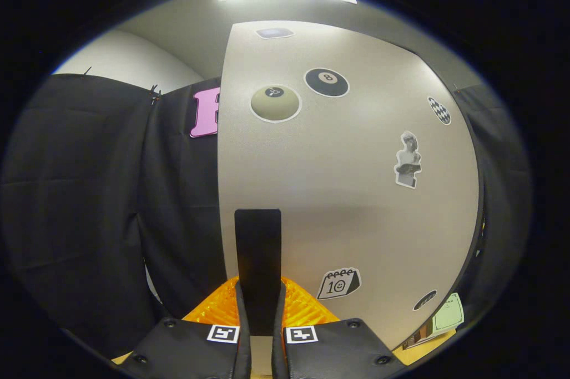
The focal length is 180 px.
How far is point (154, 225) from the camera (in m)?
0.842
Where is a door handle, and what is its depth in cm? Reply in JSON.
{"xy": [257, 266], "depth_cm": 11.6}
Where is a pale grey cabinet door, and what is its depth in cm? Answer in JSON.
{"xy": [350, 210], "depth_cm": 15.6}
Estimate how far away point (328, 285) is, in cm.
16.3
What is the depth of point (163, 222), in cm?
83.9
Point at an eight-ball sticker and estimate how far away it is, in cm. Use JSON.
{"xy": [326, 82], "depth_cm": 14.4}
